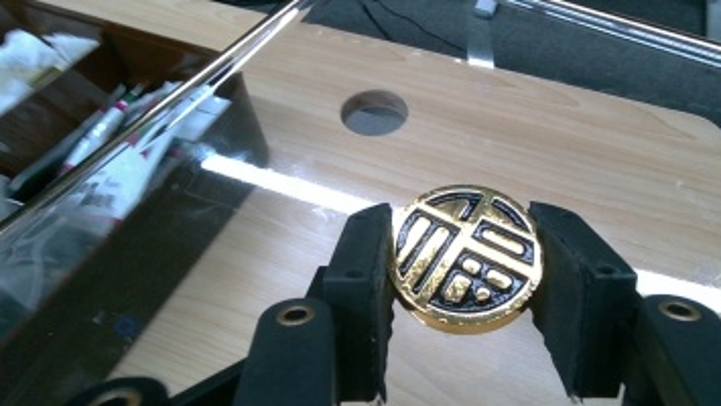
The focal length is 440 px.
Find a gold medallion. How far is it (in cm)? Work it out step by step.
Position in the image: (466, 271)
Endpoints: (392, 258), (541, 258)
Size in pixels = 541 − 392 = 149 px
Actual size ≈ 2.9 cm
Distance = focal length × actual size ÷ size in pixels = 440 × 2.9 ÷ 149 = 8.6 cm
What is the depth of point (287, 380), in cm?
5.4
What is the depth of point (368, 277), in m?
0.072
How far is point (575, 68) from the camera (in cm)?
139.6
